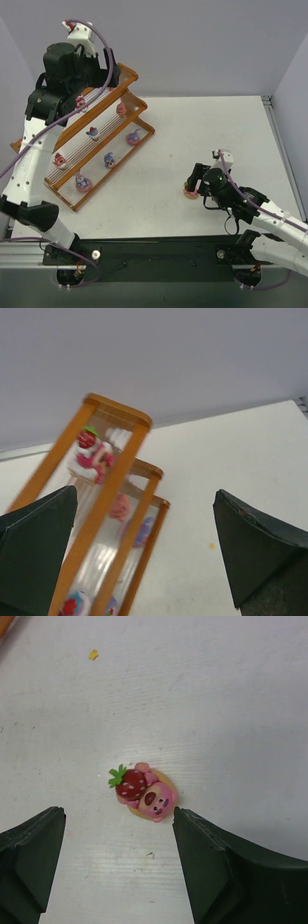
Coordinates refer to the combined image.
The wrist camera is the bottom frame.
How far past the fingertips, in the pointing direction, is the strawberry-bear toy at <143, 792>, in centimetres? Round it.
6
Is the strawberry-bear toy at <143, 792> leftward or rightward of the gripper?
right
